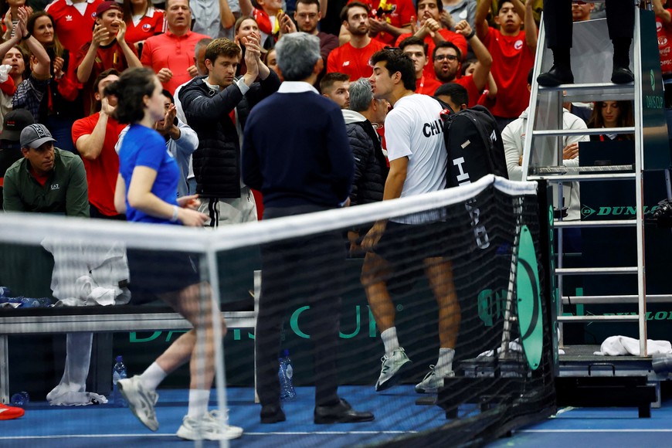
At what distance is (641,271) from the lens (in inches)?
562

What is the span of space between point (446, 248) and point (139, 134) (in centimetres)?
272

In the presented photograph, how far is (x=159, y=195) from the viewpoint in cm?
1091

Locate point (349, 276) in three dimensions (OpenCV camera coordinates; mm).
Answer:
(74, 286, 11320)

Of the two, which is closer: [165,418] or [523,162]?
[165,418]

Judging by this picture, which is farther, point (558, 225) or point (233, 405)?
point (558, 225)

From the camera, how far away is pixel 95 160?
20391 mm

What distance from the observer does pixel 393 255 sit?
1202 cm

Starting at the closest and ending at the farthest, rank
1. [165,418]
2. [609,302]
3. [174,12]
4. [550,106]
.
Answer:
[165,418], [609,302], [550,106], [174,12]

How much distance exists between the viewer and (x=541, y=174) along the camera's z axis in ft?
53.5

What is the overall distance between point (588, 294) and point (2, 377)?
16.5 ft

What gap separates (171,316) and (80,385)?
3.60 feet

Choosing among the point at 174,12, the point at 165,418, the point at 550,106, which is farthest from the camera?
the point at 174,12

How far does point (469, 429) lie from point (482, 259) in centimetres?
192

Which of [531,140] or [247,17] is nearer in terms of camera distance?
[531,140]

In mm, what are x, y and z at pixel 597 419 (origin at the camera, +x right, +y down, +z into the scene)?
(1789, 1335, 14141)

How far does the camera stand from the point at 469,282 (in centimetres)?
1320

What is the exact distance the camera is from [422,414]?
1205 centimetres

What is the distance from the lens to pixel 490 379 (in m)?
12.6

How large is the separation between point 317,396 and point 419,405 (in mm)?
2656

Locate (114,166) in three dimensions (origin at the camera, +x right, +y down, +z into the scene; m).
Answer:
(-2.20, -0.57, 20.56)

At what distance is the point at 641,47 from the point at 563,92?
3.34 ft

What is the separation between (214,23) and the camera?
1001 inches
